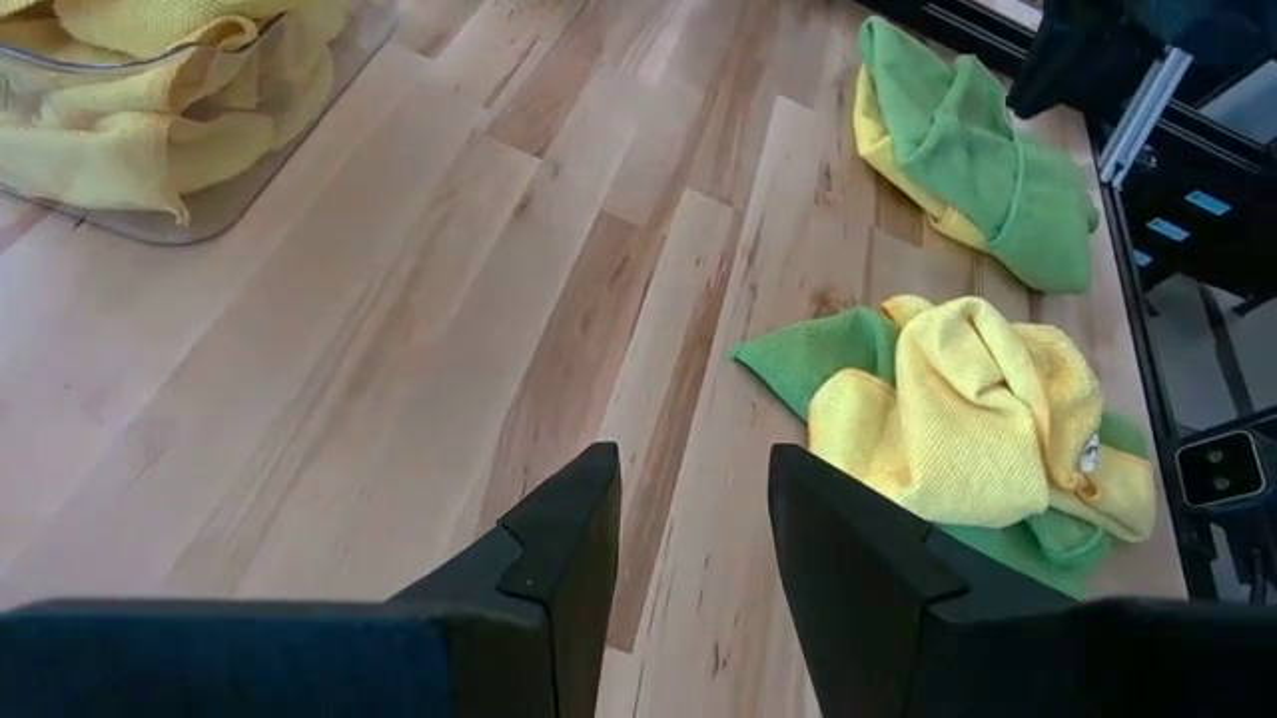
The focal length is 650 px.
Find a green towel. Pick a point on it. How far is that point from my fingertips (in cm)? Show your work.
Where the fingertips would meet: at (702, 477), depth ~ 11.0 cm
Green towel: at (978, 162), depth ~ 49.4 cm
Forward = object depth - fingertip depth = 49.4 - 11.0 = 38.4 cm
Right of the fingertips ~ 24.8 cm
Down from the fingertips ~ -17.5 cm
Total distance = sqrt(forward**2 + right**2 + down**2) = sqrt(38.4**2 + 24.8**2 + (-17.5)**2) = 48.9 cm
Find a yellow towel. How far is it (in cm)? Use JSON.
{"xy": [964, 441], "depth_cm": 30.6}
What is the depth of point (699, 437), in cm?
33.4
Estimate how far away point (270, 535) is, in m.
0.25
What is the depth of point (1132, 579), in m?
0.37
